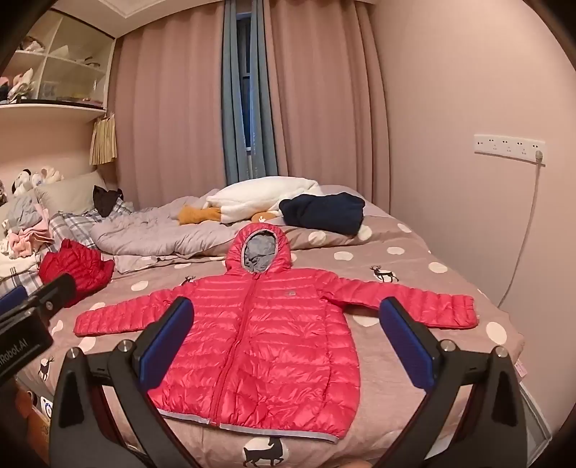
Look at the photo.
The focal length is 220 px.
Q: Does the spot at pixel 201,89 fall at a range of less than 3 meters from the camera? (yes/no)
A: Yes.
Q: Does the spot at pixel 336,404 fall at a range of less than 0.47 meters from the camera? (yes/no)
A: Yes.
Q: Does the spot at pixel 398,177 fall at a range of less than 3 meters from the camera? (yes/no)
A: Yes.
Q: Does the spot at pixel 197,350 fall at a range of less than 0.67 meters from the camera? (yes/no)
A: Yes.
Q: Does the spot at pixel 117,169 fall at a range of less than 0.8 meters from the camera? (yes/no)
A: No.
